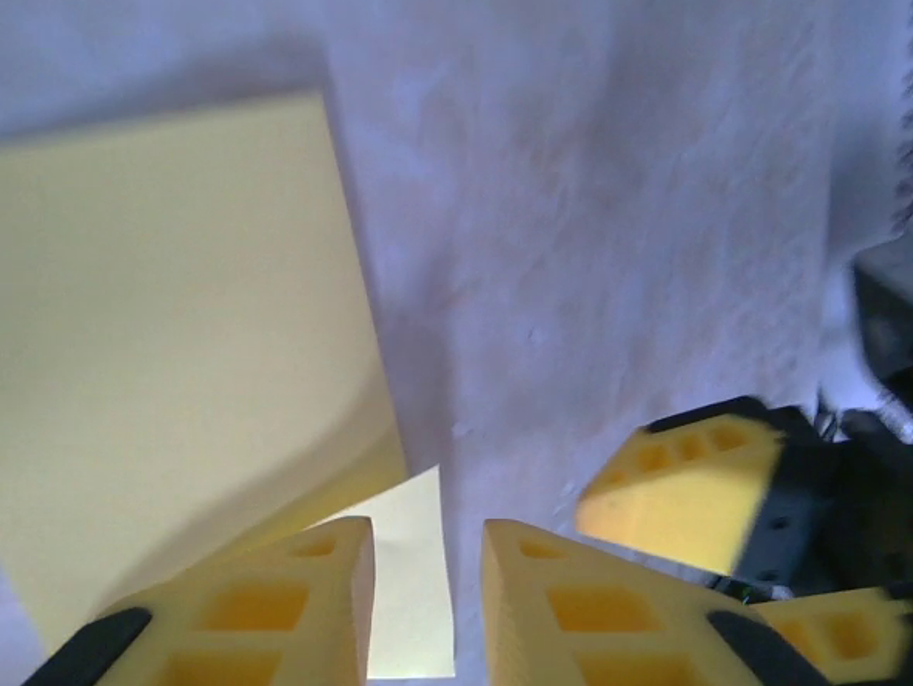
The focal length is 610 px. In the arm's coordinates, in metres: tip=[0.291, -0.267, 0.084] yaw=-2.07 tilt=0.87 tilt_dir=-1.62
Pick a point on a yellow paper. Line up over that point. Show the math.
Yellow paper: at (160, 366)
Going straight down, the gripper lands at: (207, 448)
Offset right in the image ≈ -0.010 m
Offset up in the image ≈ 0.021 m
Image right, in the arm's axes = (cos(yaw), sin(yaw)) = (cos(-2.07), sin(-2.07)) = (-0.479, -0.878)
Image up, in the arm's axes = (-sin(yaw), cos(yaw)) = (0.878, -0.479)
Move = offset right × image right + offset up × image up = -0.010 × (-0.479, -0.878) + 0.021 × (0.878, -0.479) = (0.023, -0.001) m
Target = tip + move = (0.291, -0.267) + (0.023, -0.001) = (0.314, -0.268) m
Distance to move = √(0.023² + (-0.001)²) = 0.023 m
Lined up before the move (within 0.02 m)? 0.023 ≥ 0.02, so no
